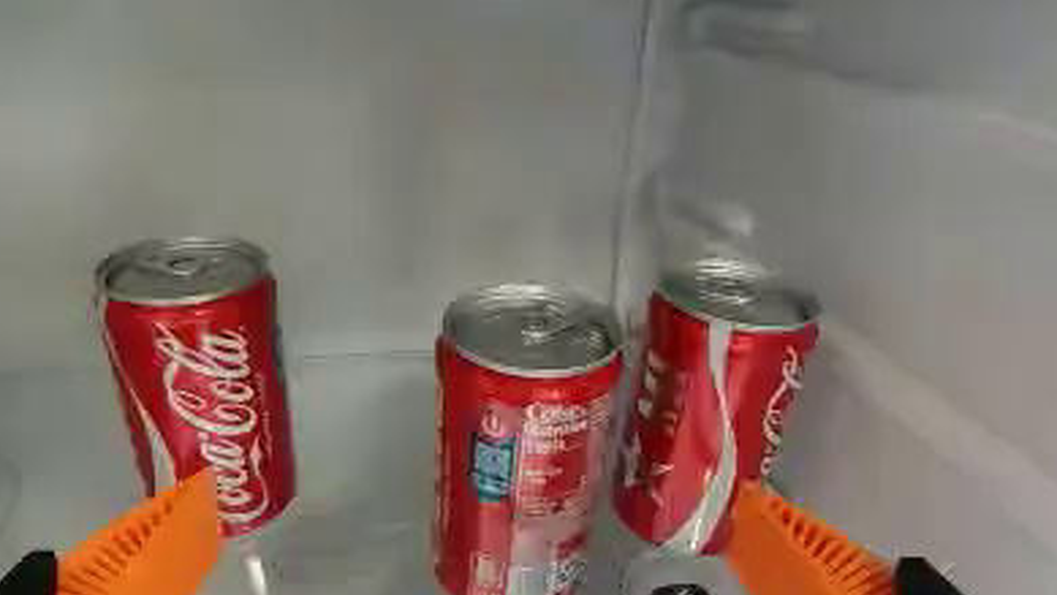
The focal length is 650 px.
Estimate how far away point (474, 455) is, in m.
0.191
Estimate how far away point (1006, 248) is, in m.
0.182
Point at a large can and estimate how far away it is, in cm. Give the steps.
Pixel: (525, 351)
Edge pixels: (437, 449), (605, 452)
Apparent size = √((605 − 437)² + (452 − 449)²) = 168 px
True size ≈ 5.2 cm
Depth = focal length × true size / apparent size = 650 × 5.2 / 168 = 20.1 cm
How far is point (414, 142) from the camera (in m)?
0.348
